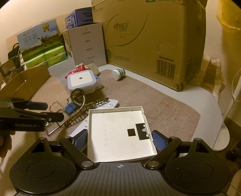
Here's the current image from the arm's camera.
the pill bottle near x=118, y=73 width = 0.042 m
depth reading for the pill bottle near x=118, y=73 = 0.313 m
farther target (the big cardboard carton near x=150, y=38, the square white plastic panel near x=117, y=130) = the big cardboard carton
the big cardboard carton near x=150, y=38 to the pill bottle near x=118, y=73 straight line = 0.135 m
